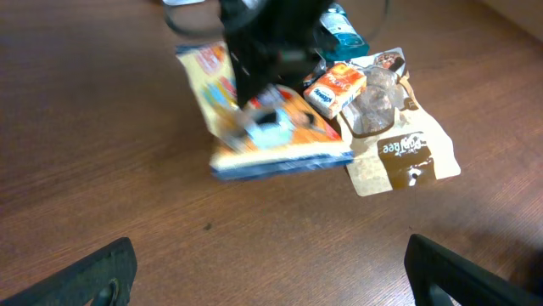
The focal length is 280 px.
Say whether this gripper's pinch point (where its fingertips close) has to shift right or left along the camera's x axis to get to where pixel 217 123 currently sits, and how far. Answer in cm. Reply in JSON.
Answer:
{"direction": "left", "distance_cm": 5.3}

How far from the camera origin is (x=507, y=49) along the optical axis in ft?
2.103

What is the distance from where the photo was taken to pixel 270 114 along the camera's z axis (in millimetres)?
274

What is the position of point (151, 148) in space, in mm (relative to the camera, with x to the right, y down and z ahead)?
(-138, -6, 314)

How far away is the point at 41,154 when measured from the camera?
0.284 meters

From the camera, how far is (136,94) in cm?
35.1

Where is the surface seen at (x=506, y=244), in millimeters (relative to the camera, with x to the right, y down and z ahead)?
(296, 114, 343)

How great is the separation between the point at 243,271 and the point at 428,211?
0.794 ft

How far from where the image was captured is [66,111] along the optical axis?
318 millimetres

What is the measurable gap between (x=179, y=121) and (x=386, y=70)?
319 millimetres

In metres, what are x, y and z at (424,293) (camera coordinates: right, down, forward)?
(0.047, 0.043, 0.085)

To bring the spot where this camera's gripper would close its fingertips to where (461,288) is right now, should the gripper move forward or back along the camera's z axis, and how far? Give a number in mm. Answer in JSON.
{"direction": "back", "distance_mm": 27}

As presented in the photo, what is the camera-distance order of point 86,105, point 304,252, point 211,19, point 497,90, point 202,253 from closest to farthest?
point 202,253
point 304,252
point 86,105
point 211,19
point 497,90

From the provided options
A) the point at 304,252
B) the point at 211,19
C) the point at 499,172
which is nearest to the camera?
the point at 304,252

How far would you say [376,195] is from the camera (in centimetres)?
34.2

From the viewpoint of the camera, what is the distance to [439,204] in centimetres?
35.4

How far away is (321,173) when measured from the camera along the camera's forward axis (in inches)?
13.48

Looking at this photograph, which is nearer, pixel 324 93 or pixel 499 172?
pixel 324 93

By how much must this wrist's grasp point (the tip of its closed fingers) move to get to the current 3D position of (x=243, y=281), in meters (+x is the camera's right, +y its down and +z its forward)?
(-0.025, 0.087, 0.163)

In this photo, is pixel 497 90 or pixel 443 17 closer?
pixel 497 90

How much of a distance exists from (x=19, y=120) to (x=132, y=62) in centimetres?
14.7

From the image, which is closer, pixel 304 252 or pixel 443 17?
pixel 304 252

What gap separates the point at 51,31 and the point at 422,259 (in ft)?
1.658

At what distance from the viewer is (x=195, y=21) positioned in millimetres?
459

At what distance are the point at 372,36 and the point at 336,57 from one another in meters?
0.152

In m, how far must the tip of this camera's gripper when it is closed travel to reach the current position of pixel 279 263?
0.194

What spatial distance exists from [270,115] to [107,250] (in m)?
0.209
